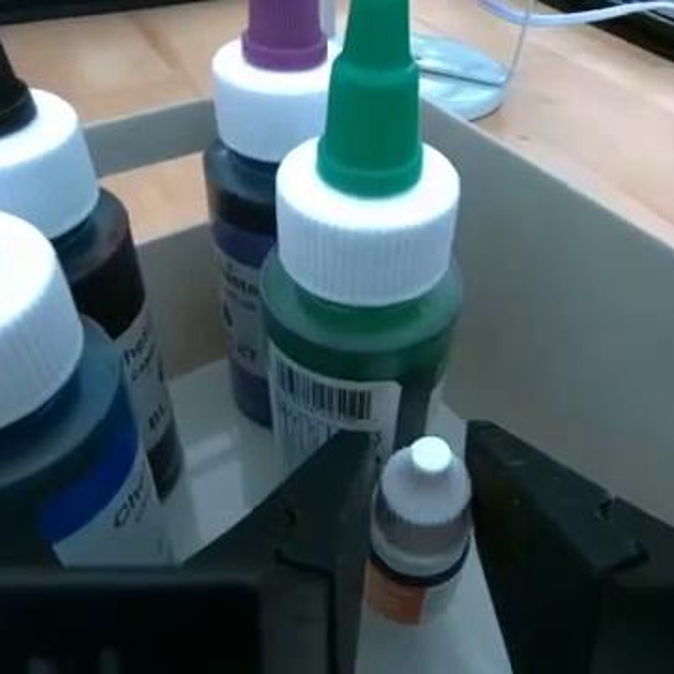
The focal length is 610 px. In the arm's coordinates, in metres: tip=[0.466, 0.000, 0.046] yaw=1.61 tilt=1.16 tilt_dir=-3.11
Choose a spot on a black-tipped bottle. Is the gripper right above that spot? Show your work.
Black-tipped bottle: pixel (21, 169)
Going straight down, the gripper lands at: (419, 442)
Error right in the picture ≈ -0.061 m
Error up in the picture ≈ 0.015 m
Picture right, in the arm's axes = (cos(yaw), sin(yaw)) = (cos(1.61), sin(1.61)) = (-0.039, 0.999)
Picture up, in the arm's axes = (-sin(yaw), cos(yaw)) = (-0.999, -0.039)
Move = error right · picture right + error up · picture up = -0.061 · (-0.039, 0.999) + 0.015 · (-0.999, -0.039) = (-0.013, -0.062) m
New position = tip + move = (0.466, 0.000) + (-0.013, -0.062) = (0.453, -0.062) m
Length of the move = √((-0.013)² + (-0.062)²) = 0.063 m
Lined up (within 0.02 m)? 0.063 ≥ 0.02, so no
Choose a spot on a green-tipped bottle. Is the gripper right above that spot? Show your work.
Green-tipped bottle: pixel (367, 281)
Going straight down, the gripper lands at: (419, 442)
Error right in the picture ≈ -0.010 m
Error up in the picture ≈ 0.003 m
Picture right, in the arm's axes = (cos(yaw), sin(yaw)) = (cos(1.61), sin(1.61)) = (-0.039, 0.999)
Picture up, in the arm's axes = (-sin(yaw), cos(yaw)) = (-0.999, -0.039)
Move = error right · picture right + error up · picture up = -0.010 · (-0.039, 0.999) + 0.003 · (-0.999, -0.039) = (-0.003, -0.010) m
New position = tip + move = (0.466, 0.000) + (-0.003, -0.010) = (0.463, -0.010) m
Length of the move = √((-0.003)² + (-0.010)²) = 0.010 m
Lined up (within 0.02 m)? 0.010 < 0.02, so yes
